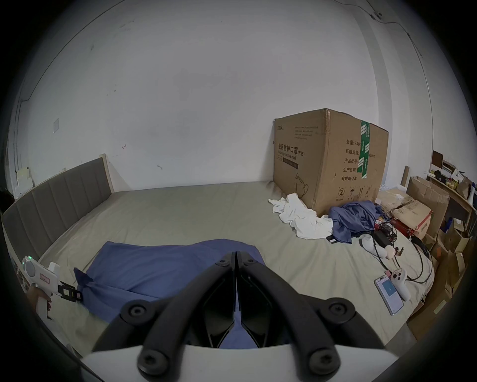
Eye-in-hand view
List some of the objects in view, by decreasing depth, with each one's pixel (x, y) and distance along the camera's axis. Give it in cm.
white cloth: [291, 210]; 61.8 cm
brown cardboard box: [329, 158]; 47.8 cm

